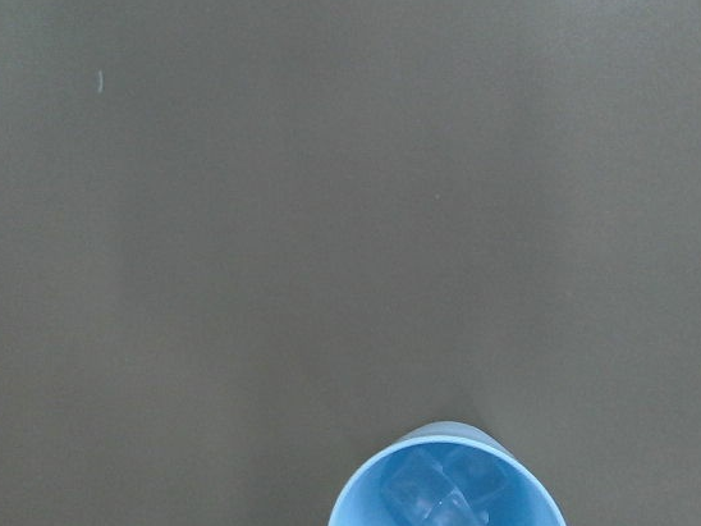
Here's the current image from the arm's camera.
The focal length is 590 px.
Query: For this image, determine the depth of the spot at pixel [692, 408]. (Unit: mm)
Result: 248
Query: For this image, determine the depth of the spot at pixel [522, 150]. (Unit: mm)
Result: 269
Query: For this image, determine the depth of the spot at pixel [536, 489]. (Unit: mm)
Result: 194
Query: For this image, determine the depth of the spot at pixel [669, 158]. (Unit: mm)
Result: 257
